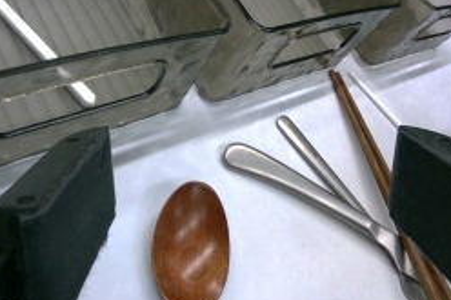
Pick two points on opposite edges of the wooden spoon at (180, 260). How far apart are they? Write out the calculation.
Actual span ~ 3.9 cm
Edges: (153, 260), (228, 260)
Apparent span = 228 - 153 = 75 px
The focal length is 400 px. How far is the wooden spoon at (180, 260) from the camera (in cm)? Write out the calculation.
Distance from the camera = focal length * actual span / apparent span = 400 * 3.9 / 75 = 20.8 cm
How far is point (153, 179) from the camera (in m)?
0.225
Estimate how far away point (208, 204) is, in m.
0.212
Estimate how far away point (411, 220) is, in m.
0.091
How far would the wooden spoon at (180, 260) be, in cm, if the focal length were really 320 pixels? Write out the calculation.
Distance from the camera = focal length * actual span / apparent span = 320 * 3.9 / 75 = 16.6 cm
